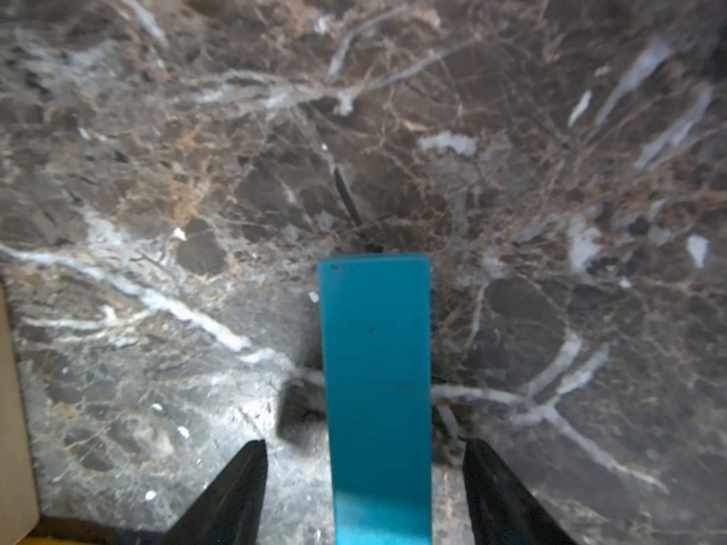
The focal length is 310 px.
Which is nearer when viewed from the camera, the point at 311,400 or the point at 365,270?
the point at 365,270

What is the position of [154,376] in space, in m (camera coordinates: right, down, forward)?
(-0.072, 0.033, 0.104)

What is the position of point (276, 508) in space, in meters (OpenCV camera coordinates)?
(-0.031, 0.079, 0.107)

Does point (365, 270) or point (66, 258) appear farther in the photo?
point (66, 258)

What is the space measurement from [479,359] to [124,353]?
0.386 ft

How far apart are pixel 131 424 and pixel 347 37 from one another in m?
0.137

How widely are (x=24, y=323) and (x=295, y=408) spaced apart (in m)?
0.098

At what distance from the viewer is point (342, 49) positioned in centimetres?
8.7

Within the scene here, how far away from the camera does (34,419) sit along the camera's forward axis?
0.109m

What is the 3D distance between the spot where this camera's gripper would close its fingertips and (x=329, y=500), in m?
0.027

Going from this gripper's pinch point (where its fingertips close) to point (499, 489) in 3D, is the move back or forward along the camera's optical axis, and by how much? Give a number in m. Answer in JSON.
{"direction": "back", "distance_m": 0.022}

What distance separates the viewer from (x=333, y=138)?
9.0 centimetres

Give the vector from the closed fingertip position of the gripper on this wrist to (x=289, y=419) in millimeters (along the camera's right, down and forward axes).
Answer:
(-25, -7, 9)

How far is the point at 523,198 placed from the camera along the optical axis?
8.8 cm

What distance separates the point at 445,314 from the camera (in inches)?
3.68

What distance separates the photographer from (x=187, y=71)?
0.296ft

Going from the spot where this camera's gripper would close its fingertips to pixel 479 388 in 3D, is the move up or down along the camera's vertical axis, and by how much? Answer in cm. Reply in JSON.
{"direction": "up", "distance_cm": 1.9}

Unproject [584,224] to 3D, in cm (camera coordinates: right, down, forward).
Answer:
(6.3, -1.3, 8.8)

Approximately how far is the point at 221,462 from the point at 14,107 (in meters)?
0.125

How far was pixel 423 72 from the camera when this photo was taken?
86mm

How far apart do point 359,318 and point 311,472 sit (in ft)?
0.199

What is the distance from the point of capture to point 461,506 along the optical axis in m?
0.101

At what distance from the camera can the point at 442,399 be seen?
0.097 m

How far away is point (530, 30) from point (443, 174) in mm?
40
